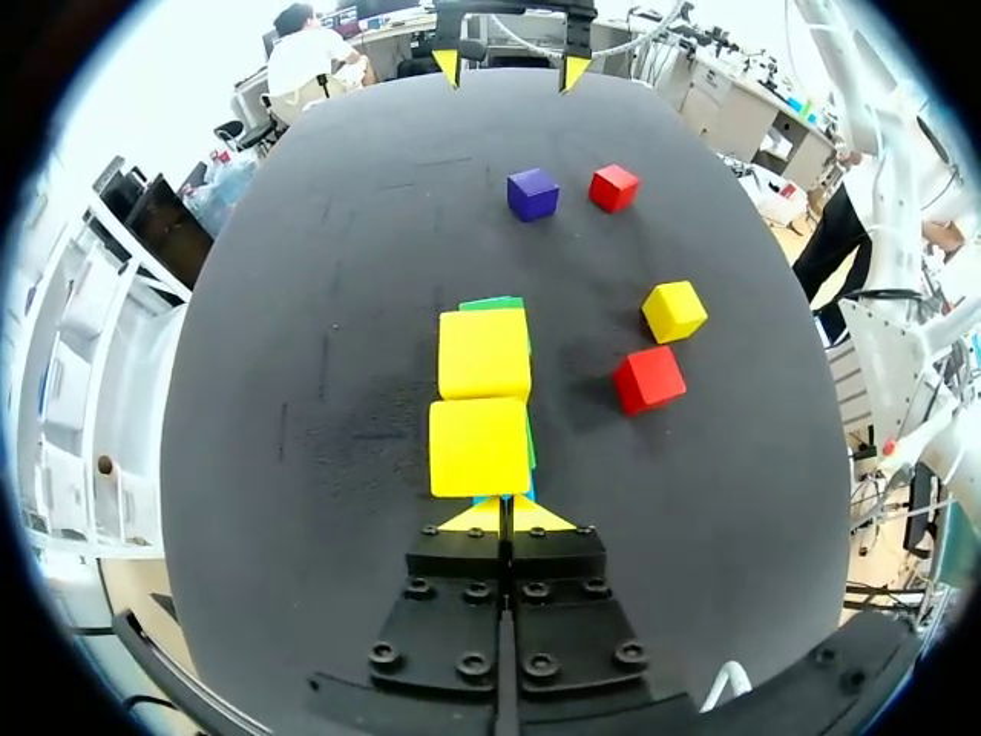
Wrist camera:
How wide is the yellow cube at pixel 479,437 where the fingers would close on it in millimetres?
33
Which is further off, the red cube at pixel 649,379 or the yellow cube at pixel 479,437?
red cube
Range to the purple cube at pixel 532,190 in millimetres?
221
